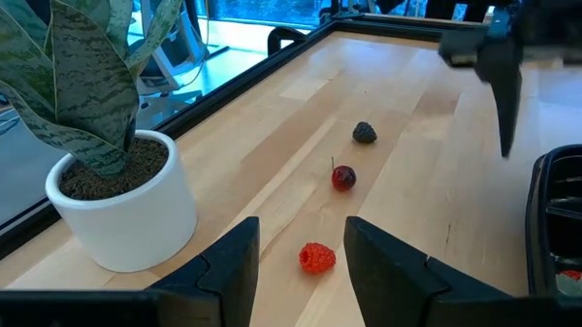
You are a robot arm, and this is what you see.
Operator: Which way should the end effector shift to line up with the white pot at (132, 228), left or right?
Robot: left
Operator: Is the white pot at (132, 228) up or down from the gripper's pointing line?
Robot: down
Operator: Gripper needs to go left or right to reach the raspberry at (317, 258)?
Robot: right
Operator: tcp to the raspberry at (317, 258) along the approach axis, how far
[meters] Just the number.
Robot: 0.099
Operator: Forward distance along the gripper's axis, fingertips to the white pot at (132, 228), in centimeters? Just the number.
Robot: 9.5
